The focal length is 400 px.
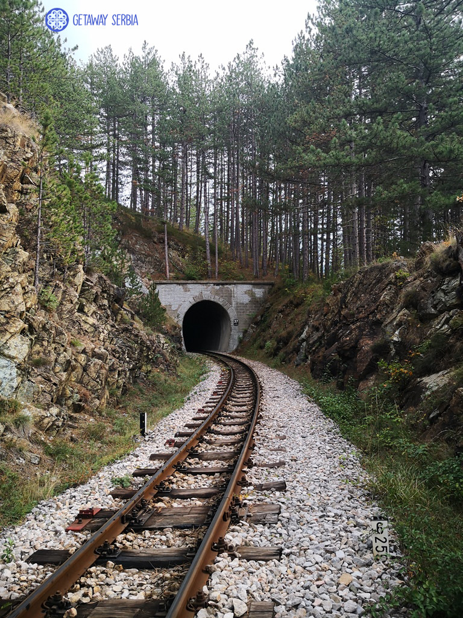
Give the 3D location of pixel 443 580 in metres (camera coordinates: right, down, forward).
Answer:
(1.58, 2.02, 2.95)

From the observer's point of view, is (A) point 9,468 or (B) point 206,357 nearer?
(A) point 9,468

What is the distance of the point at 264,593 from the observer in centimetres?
313

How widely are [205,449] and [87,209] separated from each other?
9.72m

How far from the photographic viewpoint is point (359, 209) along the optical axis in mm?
18781

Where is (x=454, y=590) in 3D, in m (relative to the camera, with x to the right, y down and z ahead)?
(1.58, 1.99, 2.79)

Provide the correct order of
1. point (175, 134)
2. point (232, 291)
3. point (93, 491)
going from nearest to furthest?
point (93, 491)
point (232, 291)
point (175, 134)

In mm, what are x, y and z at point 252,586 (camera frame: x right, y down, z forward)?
(168, 2236, 3191)

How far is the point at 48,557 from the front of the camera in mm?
3658

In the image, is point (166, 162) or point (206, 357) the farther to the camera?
point (166, 162)

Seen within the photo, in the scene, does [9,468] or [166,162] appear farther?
[166,162]

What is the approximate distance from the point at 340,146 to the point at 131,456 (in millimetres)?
17788

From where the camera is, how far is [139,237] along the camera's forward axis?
3462 cm

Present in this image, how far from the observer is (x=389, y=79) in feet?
45.8

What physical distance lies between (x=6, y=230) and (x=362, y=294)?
9.75 metres

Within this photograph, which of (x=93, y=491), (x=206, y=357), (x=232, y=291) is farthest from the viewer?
(x=232, y=291)

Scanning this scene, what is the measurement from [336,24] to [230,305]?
17.4 metres

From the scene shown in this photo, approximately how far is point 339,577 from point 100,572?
2.03m

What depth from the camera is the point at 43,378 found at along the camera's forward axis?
767cm

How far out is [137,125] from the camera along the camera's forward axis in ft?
123

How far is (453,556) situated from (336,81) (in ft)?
66.9

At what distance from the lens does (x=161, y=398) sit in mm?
11836

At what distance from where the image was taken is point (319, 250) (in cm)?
3703
